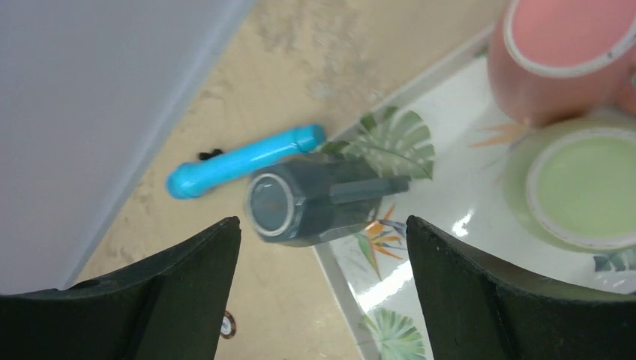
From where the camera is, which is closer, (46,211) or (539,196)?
(539,196)

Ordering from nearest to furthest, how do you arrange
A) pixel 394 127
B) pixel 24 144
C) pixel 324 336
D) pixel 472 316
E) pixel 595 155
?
pixel 472 316 < pixel 595 155 < pixel 394 127 < pixel 324 336 < pixel 24 144

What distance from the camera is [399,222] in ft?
0.997

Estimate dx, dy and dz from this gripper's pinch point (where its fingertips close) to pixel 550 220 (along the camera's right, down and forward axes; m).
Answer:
(0.113, -0.009, 0.011)

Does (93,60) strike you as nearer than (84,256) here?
Yes

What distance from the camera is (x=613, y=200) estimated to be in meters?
0.146

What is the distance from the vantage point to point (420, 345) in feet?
0.985

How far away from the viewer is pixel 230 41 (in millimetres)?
412

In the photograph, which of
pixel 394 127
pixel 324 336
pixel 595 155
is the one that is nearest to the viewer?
pixel 595 155

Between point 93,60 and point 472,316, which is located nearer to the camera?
point 472,316

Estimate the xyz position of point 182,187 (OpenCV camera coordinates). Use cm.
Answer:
(-17.9, 0.3, 41.0)

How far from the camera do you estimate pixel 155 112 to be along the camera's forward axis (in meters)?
0.483

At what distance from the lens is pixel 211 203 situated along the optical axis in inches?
17.65

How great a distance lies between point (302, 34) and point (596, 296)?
35.5 cm

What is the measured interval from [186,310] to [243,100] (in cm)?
34.9

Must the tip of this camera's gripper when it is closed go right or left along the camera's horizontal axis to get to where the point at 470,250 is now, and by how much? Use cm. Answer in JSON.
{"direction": "right", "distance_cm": 4.8}

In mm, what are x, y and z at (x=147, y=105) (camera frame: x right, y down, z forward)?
(-254, -114, 464)

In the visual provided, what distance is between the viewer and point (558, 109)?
187 mm

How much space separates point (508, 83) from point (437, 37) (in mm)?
117

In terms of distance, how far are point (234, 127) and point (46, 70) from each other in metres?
0.204

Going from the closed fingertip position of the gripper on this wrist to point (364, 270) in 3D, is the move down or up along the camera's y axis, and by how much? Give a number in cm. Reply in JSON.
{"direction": "down", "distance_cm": 6.0}

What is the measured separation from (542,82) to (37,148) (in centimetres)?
54.7

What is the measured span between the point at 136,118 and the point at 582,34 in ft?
1.673

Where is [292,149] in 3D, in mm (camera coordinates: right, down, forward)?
(-32, -36, 337)

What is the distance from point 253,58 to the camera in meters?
0.393

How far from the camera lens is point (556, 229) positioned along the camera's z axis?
158 mm

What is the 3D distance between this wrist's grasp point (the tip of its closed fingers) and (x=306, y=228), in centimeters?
8.9
